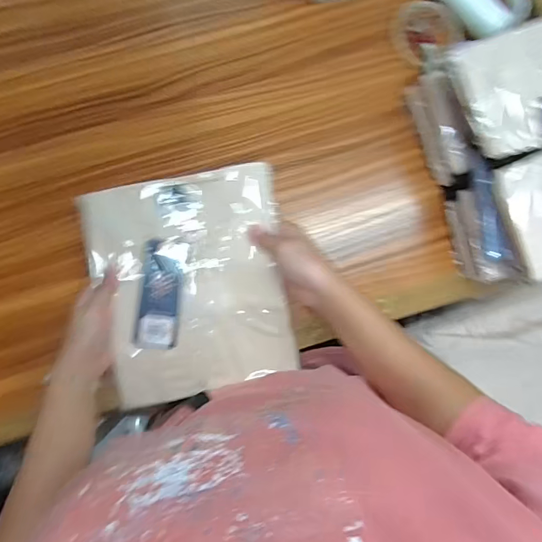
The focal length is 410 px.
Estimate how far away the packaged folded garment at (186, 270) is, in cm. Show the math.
Endpoints: (172, 177), (211, 389)
Actual size ≈ 24.8 cm
Size in pixels = sqrt((211 - 172)^2 + (389 - 177)^2) = 216 px
Depth = focal length * actual size / size in pixels = 410 * 24.8 / 216 = 47.1 cm
